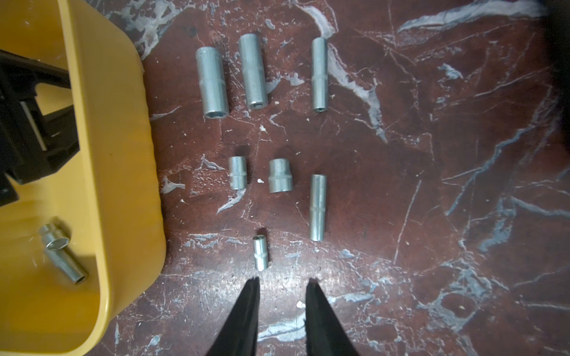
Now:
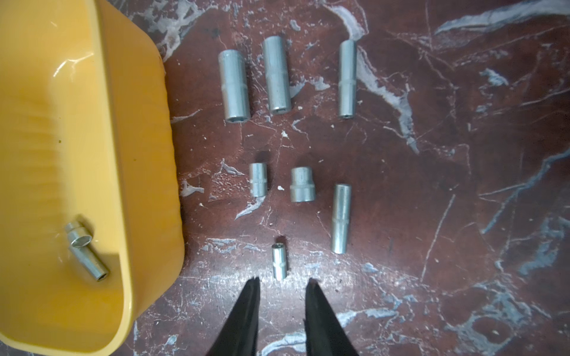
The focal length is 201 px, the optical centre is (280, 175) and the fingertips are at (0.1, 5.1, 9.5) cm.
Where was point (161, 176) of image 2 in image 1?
[140, 172]
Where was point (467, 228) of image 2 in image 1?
[433, 211]
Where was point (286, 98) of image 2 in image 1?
[263, 92]
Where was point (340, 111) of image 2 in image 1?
[314, 105]
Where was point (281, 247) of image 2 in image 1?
[262, 238]
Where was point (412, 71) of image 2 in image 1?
[379, 66]
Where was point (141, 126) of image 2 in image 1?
[118, 121]
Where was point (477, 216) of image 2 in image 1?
[441, 199]
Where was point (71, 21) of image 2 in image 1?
[44, 19]
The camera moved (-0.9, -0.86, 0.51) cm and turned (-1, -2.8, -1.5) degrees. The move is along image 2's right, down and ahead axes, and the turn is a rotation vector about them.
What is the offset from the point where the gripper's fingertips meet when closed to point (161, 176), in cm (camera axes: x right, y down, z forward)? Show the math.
Match in image 1: (140, 172)
Lens distortion: small
Corrected for the turn = (140, 172) rotated by (1, 2.8, 1.5) degrees = (154, 165)
Disparity in y = 165 - 176 = -11 px
Pixels from centre = 165 - 175 = -10 px
Depth = (focal length × move down - pixels from centre × move ahead) / disparity = (201 × (-0.86) - (-10) × 0.51) / (-11) = (-172.86 - (-5.1)) / (-11) = -167.76 / (-11) = 15.3 cm
Right of the camera = (x - centre x) × depth / focal length = (161 - 280) × 15.3 / 201 = -9.1 cm
Down from the camera = (y - centre y) × depth / focal length = (176 - 175) × 15.3 / 201 = 0.1 cm
Offset = (right, down, depth) - fingertips = (-9.1, 0.1, 15.3) - (0.1, 5.1, 9.5) = (-9.2, -5.0, 5.8) cm
Would closing now pinch that exact spot? no
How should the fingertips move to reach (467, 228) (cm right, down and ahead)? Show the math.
Match in image 1: (433, 211)
Lens distortion: small
Corrected for the turn = (433, 211) rotated by (1, 2.8, 1.5) degrees = (448, 213)
Disparity in x = 448 - 467 = -19 px
Pixels from centre = 448 - 280 = 168 px
Depth = (focal length × move right - pixels from centre × move ahead) / disparity = (201 × (-0.9) - 168 × 0.51) / (-19) = (-180.9 - 85.68) / (-19) = -266.58 / (-19) = 14.0 cm
Right of the camera ≈ 13.1 cm
Down from the camera ≈ 3.5 cm
Offset = (right, down, depth) - fingertips = (13.1, 3.5, 14.0) - (0.1, 5.1, 9.5) = (13.0, -1.6, 4.5) cm
Would closing now pinch that exact spot? no
